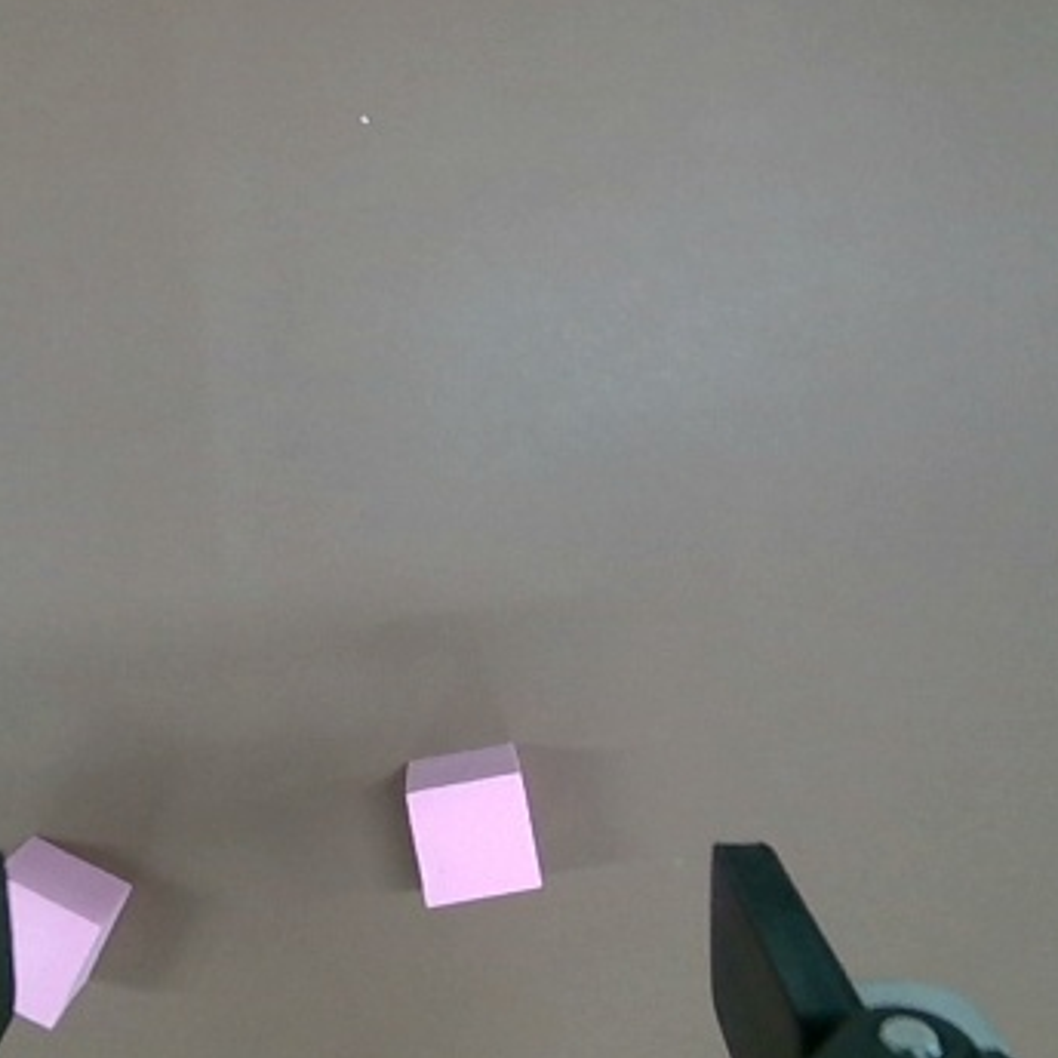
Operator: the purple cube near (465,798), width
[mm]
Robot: ~60 mm
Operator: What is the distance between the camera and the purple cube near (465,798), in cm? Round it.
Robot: ~61 cm
